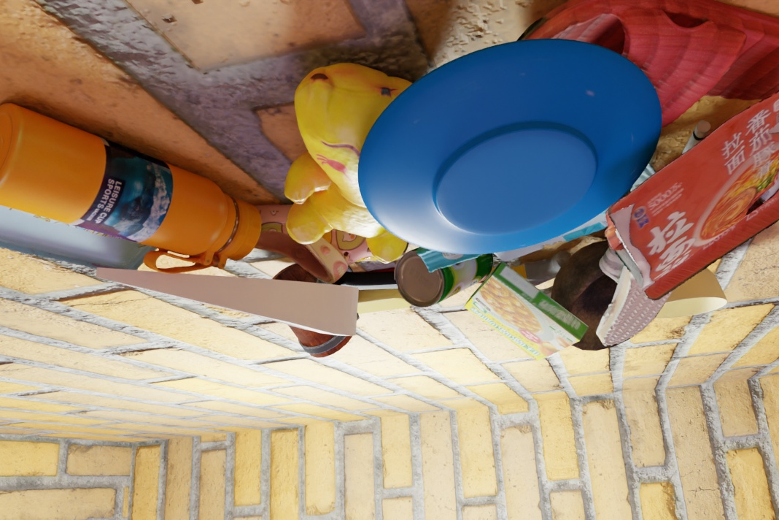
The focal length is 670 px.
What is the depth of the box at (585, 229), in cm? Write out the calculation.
Endpoints: (421, 258), (655, 172)
Real size ≈ 25.2 cm
Size in pixels = sqrt((655 - 421)^2 + (258 - 172)^2) = 249 px
Distance = focal length * real size / size in pixels = 670 * 25.2 / 249 = 67.8 cm
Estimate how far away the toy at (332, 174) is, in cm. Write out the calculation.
Endpoints: (374, 68), (371, 255)
Real size ≈ 15.2 cm
Size in pixels = sqrt((374 - 371)^2 + (255 - 68)^2) = 187 px
Distance = focal length * real size / size in pixels = 670 * 15.2 / 187 = 54.5 cm
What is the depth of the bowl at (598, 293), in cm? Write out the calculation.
Endpoints: (562, 264), (638, 333)
Real size ≈ 13.7 cm
Size in pixels = sqrt((638 - 562)^2 + (333 - 264)^2) = 103 px
Distance = focal length * real size / size in pixels = 670 * 13.7 / 103 = 89.1 cm
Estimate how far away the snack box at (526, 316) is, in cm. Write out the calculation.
Endpoints: (483, 282), (569, 346)
Real size ≈ 14.0 cm
Size in pixels = sqrt((569 - 483)^2 + (346 - 282)^2) = 107 px
Distance = focal length * real size / size in pixels = 670 * 14.0 / 107 = 87.7 cm
